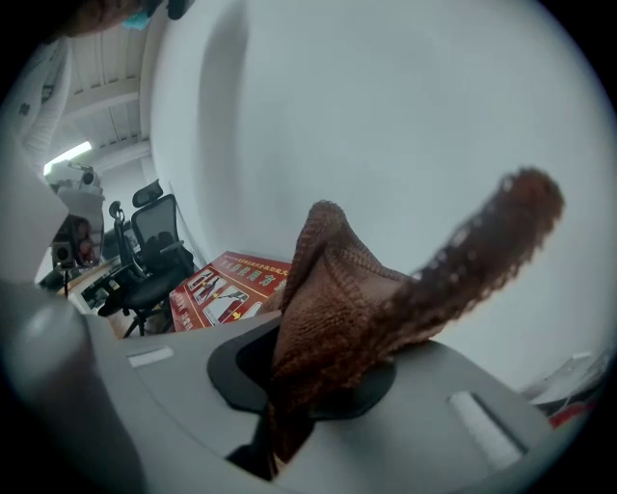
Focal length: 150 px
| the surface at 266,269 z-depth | 23.3 centimeters. |
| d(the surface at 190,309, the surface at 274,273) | 16.7 centimeters. |
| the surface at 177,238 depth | 89.2 centimeters. |
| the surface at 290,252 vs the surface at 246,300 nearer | The surface at 246,300. |
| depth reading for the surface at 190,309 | 19.9 centimeters. |
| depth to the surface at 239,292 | 20.3 centimeters. |
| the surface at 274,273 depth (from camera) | 22.0 centimeters. |
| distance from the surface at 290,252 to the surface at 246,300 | 10.9 centimeters. |
